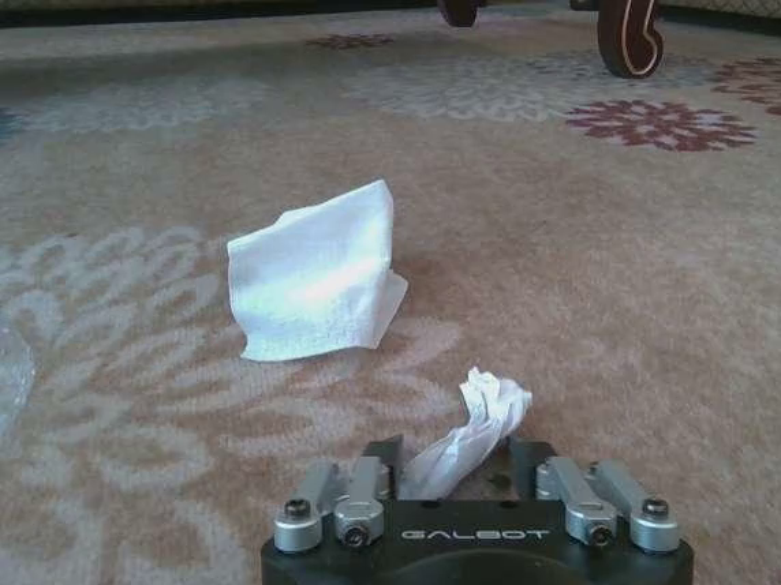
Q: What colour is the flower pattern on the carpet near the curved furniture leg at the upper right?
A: It is a dark red or maroon.
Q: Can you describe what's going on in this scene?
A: A gripper marked GALBOT is low over a patterned beige carpet, with a twisted piece of white tissue or paper at its jaws. A folded white sheet stands on the carpet a little farther ahead. In the background there are dark, curved furniture legs, and something clear and shiny shows at the left edge.
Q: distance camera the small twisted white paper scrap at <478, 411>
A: Roughly 22.6 centimetres from the viewpoint.
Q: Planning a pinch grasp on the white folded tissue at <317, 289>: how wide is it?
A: 8.8 centimetres, roughly.
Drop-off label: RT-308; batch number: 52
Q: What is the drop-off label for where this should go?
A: It's RT-308.
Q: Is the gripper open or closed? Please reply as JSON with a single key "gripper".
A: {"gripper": "open"}
